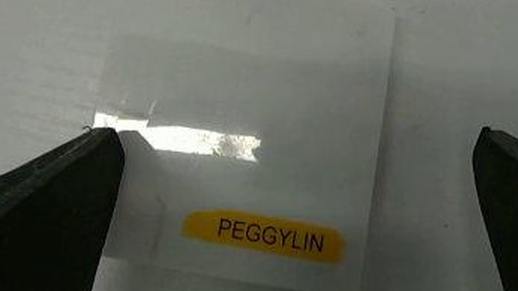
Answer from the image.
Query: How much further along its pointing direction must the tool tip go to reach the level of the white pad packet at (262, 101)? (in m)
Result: About 0.015 m.
